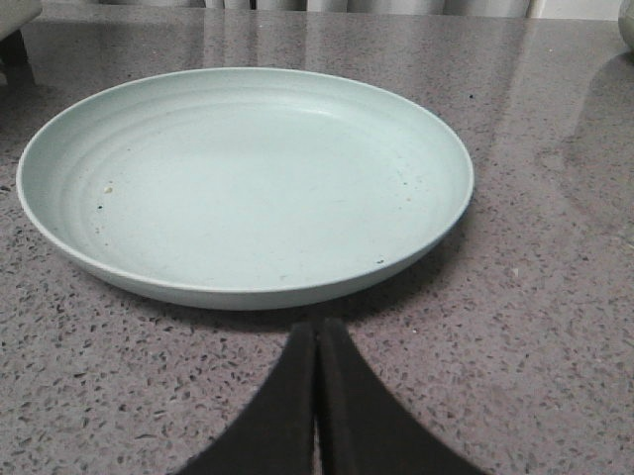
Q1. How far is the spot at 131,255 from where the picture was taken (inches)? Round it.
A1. 8 inches.

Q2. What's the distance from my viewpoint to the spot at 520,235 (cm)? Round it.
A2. 23 centimeters.

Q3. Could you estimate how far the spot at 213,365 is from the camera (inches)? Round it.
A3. 6 inches.

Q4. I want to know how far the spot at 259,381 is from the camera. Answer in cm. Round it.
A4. 16 centimeters.

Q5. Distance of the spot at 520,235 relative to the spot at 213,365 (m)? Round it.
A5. 0.15 meters.

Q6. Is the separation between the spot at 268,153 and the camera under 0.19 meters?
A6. No.

